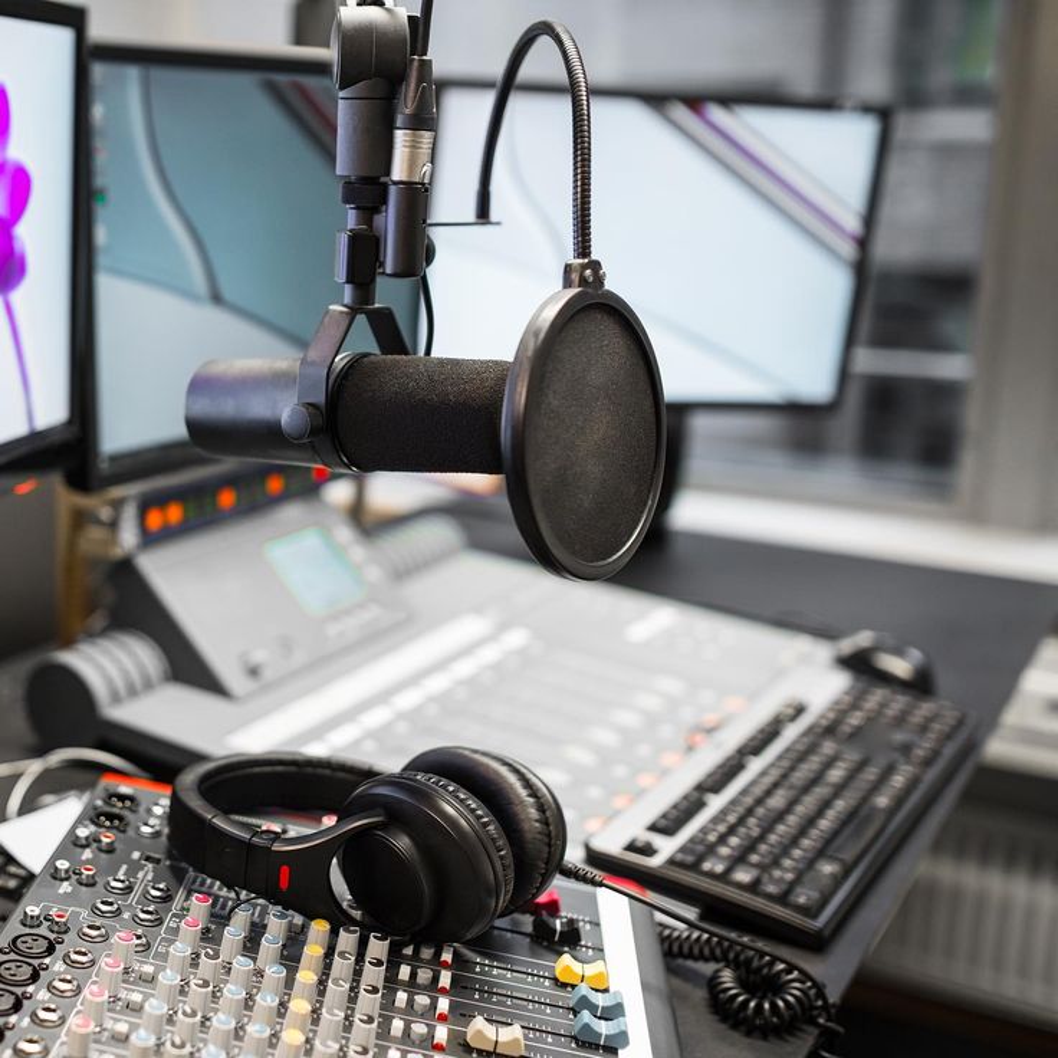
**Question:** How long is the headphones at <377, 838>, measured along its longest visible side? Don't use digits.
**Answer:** Twenty-one centimetres

